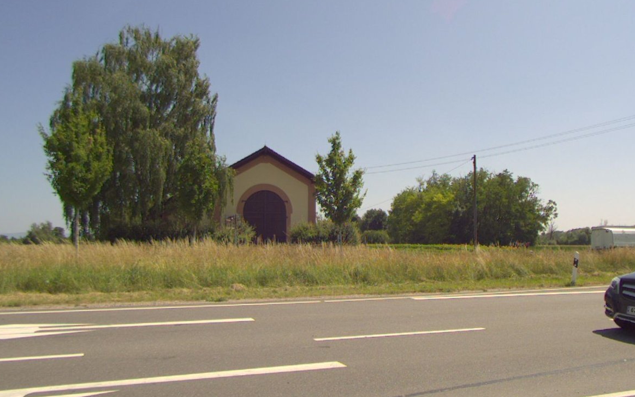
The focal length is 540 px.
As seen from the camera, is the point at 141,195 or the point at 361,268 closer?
the point at 361,268

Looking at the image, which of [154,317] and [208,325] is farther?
[154,317]

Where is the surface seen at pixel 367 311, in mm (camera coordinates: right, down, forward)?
(934, 2014, 9832)

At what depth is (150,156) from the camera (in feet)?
112

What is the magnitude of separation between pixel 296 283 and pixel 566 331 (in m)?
8.31

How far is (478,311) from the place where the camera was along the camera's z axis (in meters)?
10.0

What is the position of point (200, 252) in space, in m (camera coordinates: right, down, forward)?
(-3.53, 1.55, 16.23)

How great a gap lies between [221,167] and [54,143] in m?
20.0

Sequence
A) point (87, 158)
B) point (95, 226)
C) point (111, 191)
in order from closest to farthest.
point (87, 158), point (111, 191), point (95, 226)

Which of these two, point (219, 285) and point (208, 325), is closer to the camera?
point (208, 325)

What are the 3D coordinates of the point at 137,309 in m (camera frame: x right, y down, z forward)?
(-3.25, 1.93, 9.67)

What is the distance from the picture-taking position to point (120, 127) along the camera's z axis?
116 feet

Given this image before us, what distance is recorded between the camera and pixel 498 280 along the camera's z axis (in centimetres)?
1597

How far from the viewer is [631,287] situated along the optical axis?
8542 mm

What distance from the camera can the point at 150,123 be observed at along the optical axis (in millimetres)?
36821

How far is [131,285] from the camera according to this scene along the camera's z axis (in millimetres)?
13918

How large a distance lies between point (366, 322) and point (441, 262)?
10577 millimetres

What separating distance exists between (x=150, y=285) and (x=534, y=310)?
9271mm

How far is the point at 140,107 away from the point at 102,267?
22.9m

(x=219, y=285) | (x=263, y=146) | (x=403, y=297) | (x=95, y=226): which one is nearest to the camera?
(x=403, y=297)

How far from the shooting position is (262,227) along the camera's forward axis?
44.9 m

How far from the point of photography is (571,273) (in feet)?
61.9

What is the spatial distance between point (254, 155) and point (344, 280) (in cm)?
3017
